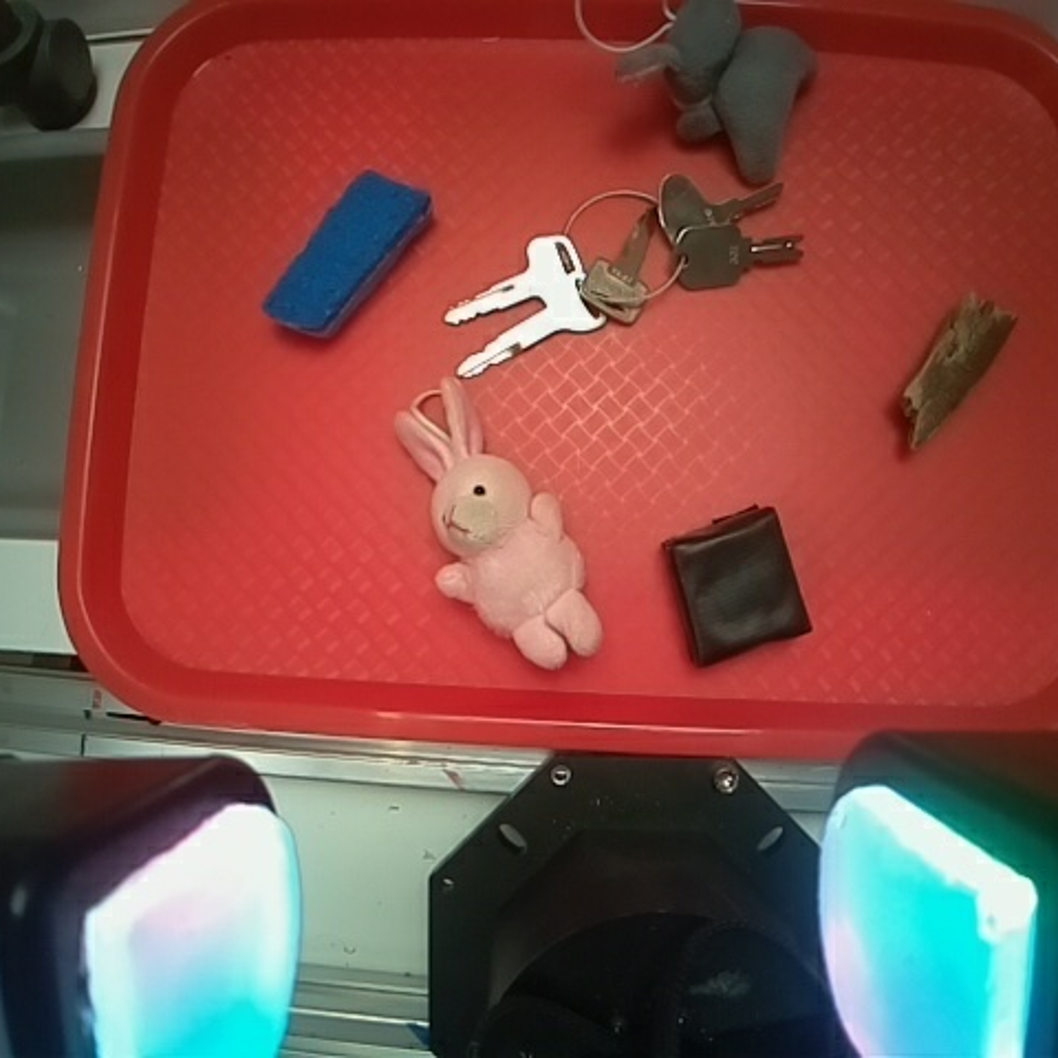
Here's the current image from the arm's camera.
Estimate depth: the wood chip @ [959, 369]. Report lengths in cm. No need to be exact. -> 28 cm
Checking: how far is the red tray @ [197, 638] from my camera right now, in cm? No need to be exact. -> 29 cm
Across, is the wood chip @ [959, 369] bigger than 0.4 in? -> Yep
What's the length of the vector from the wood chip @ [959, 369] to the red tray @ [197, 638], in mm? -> 323 mm
